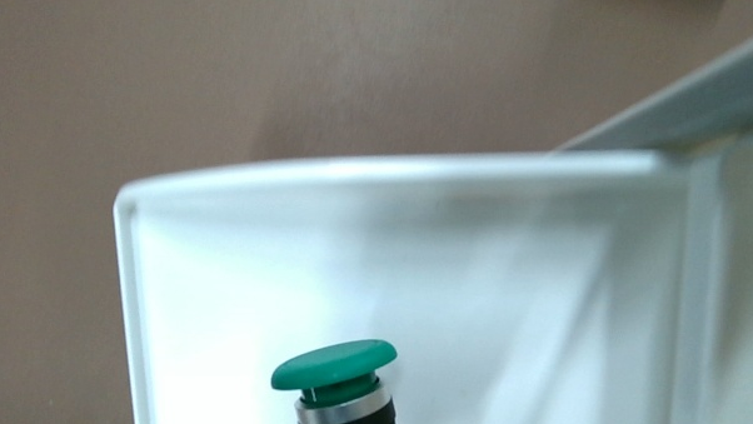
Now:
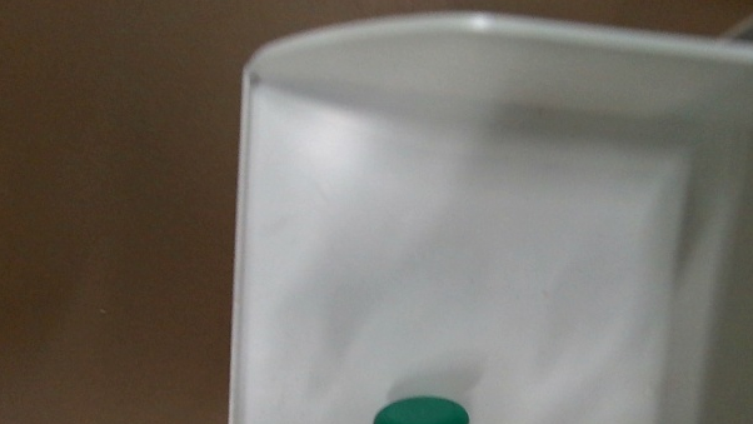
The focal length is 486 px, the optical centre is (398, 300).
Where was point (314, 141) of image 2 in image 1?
[198, 262]
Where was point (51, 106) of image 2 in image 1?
out of view
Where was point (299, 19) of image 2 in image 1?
[213, 91]
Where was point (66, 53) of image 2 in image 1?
out of view
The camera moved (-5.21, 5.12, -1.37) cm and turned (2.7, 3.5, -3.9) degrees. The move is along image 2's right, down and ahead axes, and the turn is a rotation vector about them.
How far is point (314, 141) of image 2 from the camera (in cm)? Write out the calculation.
Match in image 1: (198, 262)
Lens distortion: small
Corrected for the turn = (198, 262) rotated by (-2.7, -3.5, 3.9) degrees = (165, 269)
Disparity in x = 165 - 314 = -149 px
Pixels from centre = 165 - 398 = -233 px
Depth = (focal length * move right - pixels from centre * move ahead) / disparity = (486 * (-5.21) - (-233) * (-1.37)) / (-149) = (-2532.06 - 319.21) / (-149) = -2851.27 / (-149) = 19.1 cm
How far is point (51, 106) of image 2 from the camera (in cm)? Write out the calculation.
Match in image 1: out of view, so can't triangulate
Depth by eye ≈ 26.6 cm
